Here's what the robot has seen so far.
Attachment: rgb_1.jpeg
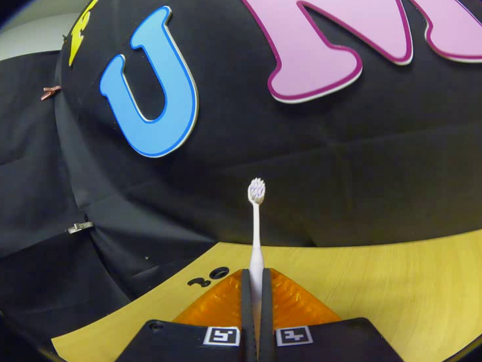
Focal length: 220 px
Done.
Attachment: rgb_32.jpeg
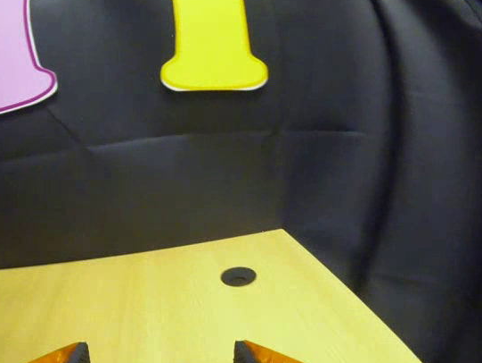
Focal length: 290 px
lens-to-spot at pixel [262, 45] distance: 0.418m.
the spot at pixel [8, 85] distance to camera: 0.294m.
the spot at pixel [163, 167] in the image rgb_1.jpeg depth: 0.453m.
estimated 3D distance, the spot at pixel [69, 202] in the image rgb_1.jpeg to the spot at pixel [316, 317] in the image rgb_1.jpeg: 0.920m.
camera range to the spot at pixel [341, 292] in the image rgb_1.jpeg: 0.275m.
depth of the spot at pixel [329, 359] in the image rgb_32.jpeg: 0.238m.
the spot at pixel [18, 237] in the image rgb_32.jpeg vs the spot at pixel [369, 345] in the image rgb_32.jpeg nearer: The spot at pixel [369, 345] in the image rgb_32.jpeg.
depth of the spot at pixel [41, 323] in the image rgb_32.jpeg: 0.268m.
